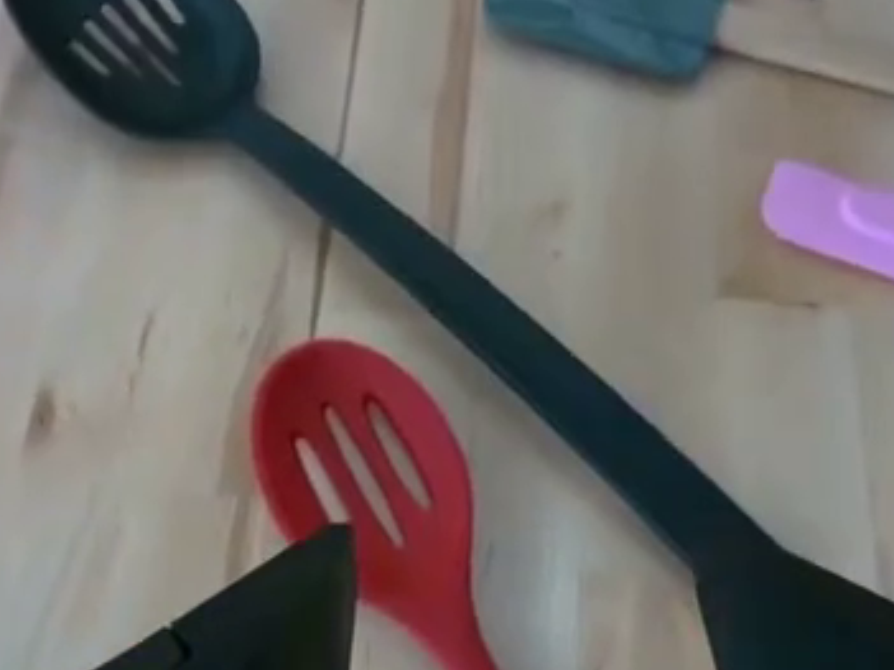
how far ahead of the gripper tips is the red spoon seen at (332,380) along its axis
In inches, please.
About 5.6in.

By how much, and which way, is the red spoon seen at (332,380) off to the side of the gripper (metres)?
Close to 0.048m to the left.

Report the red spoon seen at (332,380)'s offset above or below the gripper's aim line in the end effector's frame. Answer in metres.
Shift 0.020m down.

